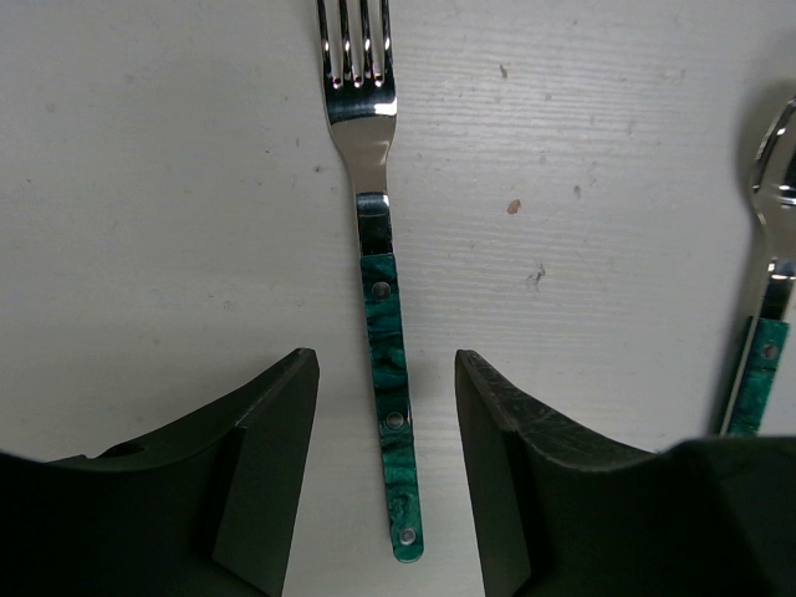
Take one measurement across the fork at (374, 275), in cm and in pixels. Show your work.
Actual span ≈ 17.9 cm
Opposite edges: (357, 60), (398, 559)
Apparent span = √((398 - 357)² + (559 - 60)²) = 501 px
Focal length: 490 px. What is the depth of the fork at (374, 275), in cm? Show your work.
Distance from the camera = focal length × actual span / apparent span = 490 × 17.9 / 501 = 17.5 cm
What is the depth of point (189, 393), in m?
0.171
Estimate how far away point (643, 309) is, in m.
0.185
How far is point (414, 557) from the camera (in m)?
0.184
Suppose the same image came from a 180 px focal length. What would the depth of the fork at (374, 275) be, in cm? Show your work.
Distance from the camera = focal length × actual span / apparent span = 180 × 17.9 / 501 = 6.4 cm
